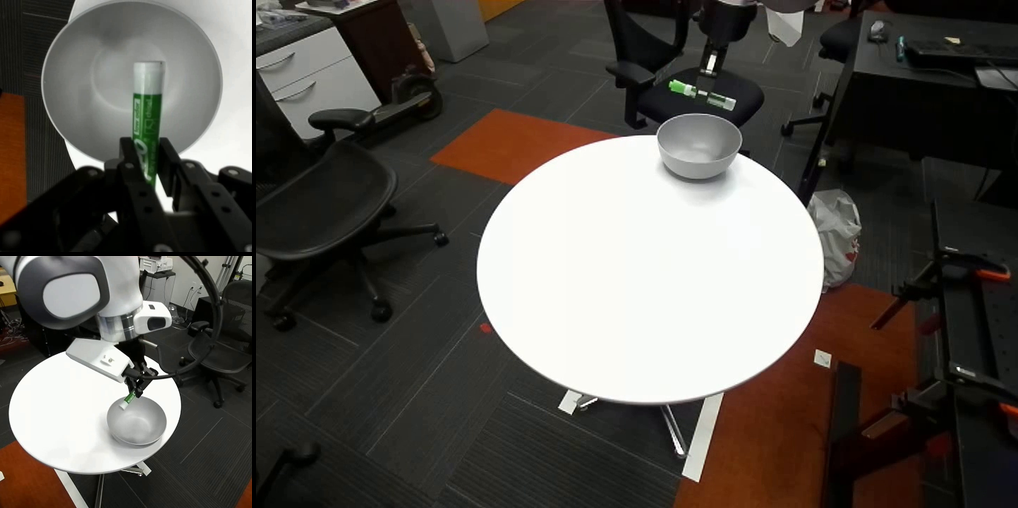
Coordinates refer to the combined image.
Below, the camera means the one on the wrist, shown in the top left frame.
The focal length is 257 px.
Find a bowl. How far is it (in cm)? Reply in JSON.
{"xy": [70, 94], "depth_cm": 31.5}
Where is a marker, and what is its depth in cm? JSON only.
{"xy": [147, 115], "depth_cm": 15.8}
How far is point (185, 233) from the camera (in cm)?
8.6
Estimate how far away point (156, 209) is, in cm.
8.9
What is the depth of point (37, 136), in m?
1.270
